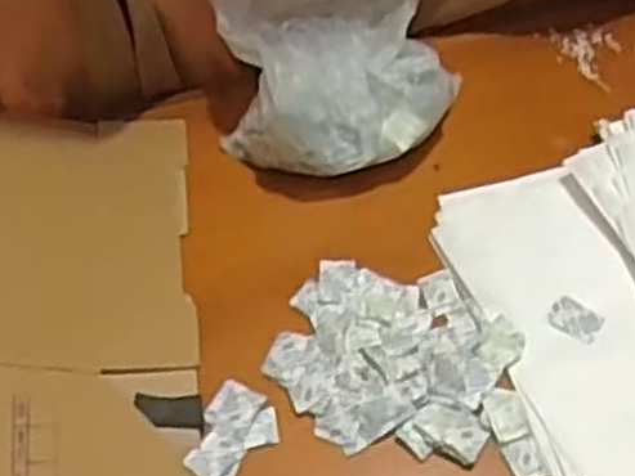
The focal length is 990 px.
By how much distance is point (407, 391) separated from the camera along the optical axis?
2.490 ft

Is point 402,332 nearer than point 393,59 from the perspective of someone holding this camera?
Yes

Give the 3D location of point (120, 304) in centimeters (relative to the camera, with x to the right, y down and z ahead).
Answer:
(-16.1, 5.4, 81.1)

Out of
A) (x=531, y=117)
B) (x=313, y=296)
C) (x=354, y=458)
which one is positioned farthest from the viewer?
(x=531, y=117)

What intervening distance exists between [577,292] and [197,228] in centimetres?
33.0

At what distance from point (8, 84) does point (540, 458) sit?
565mm

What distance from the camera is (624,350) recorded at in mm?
780

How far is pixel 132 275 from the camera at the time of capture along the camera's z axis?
0.832m

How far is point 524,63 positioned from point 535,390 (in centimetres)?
36.6

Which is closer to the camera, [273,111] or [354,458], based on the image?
[354,458]

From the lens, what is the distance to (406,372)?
2.517 feet

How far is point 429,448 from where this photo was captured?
74.0cm

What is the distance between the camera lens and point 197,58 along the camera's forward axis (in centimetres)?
95.2

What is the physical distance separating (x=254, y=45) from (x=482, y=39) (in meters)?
0.280

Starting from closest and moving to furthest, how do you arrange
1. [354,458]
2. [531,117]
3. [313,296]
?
[354,458]
[313,296]
[531,117]

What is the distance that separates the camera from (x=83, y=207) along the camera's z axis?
0.862 metres

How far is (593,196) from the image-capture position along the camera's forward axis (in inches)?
33.18

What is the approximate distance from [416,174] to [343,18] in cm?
15.5

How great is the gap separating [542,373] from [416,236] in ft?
0.543

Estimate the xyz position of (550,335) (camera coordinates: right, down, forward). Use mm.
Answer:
(187, 78, 794)

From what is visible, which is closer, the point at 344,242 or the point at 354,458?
the point at 354,458

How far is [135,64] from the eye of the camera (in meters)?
0.918

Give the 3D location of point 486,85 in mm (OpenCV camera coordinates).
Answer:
(164, -149, 965)
